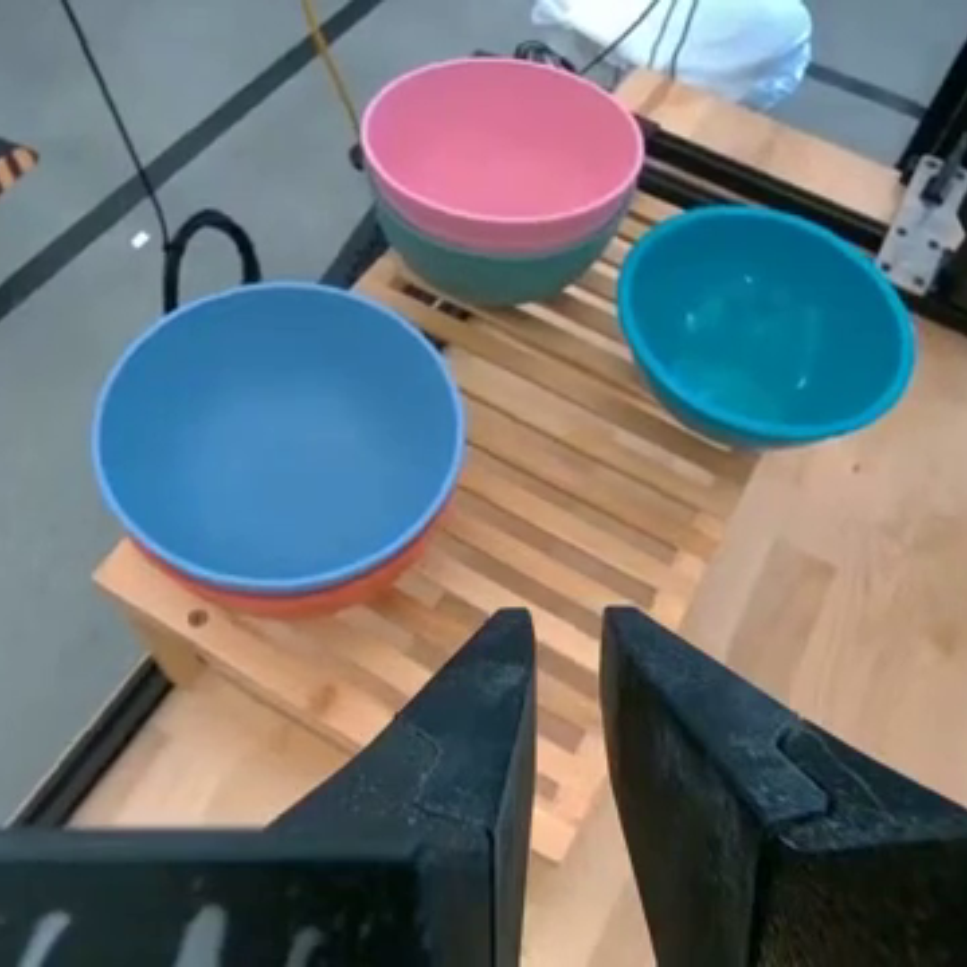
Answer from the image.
Need the left-right offset of the green bowl at (x=484, y=280) wrt the fingertips. I need it in cm. Count right as positive. Answer: -1.8
Given the gripper's current pointing direction, how far ahead of the fingertips is the green bowl at (x=484, y=280) in cm? Answer: 37.3
